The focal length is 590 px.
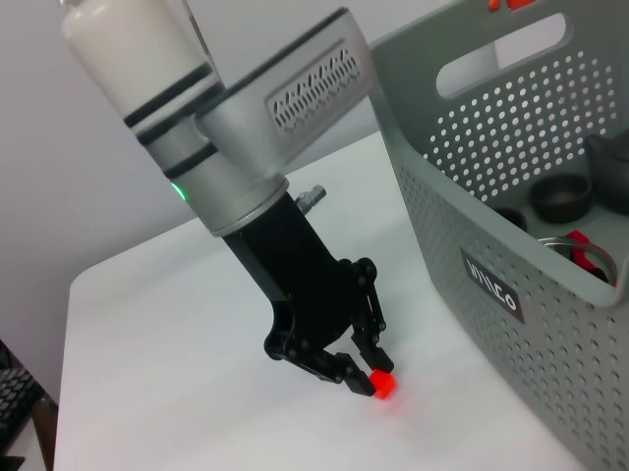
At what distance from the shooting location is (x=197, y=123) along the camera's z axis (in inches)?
11.47

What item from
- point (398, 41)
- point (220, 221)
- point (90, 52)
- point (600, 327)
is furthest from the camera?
point (398, 41)

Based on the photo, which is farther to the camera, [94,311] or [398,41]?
[94,311]

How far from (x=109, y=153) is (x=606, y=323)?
2.010 feet

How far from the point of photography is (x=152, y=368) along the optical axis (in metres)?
0.530

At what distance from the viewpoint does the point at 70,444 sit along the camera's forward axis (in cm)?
48.9

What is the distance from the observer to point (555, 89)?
468 millimetres

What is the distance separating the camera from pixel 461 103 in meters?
0.450

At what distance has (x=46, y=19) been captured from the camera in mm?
621

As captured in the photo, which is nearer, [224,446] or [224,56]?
[224,446]

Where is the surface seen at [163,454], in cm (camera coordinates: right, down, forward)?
(-11.6, 16.0, 44.4)

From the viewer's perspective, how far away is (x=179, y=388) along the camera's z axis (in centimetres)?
49.7

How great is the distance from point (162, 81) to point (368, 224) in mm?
333

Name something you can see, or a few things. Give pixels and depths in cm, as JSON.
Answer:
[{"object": "block", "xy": [383, 384], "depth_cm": 40.1}, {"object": "counter", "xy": [178, 393], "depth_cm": 49.2}]

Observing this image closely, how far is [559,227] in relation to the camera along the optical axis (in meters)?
0.480

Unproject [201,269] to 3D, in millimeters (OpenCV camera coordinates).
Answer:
(-127, 33, 636)

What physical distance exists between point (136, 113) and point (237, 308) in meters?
0.291

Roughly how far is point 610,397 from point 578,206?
250 millimetres
